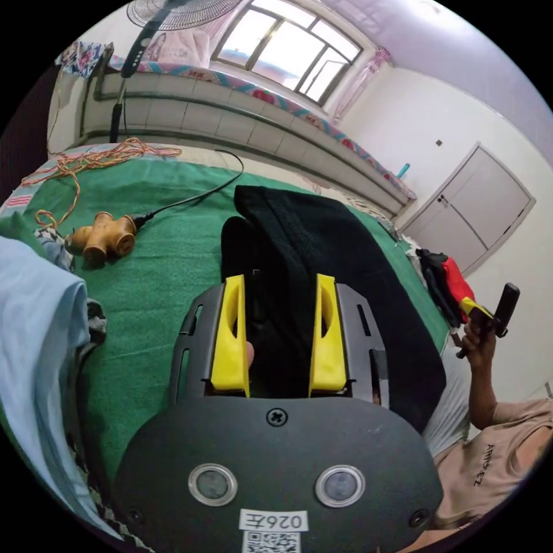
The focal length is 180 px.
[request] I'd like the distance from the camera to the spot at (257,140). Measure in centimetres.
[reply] 112.3 centimetres, roughly.
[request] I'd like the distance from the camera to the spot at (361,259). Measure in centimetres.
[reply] 37.8 centimetres, roughly.
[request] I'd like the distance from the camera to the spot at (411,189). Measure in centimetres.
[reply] 228.3 centimetres, roughly.
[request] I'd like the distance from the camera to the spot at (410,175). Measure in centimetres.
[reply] 224.0 centimetres, roughly.
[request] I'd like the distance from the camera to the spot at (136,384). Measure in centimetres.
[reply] 14.8 centimetres, roughly.
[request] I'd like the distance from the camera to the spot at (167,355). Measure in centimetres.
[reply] 18.5 centimetres, roughly.
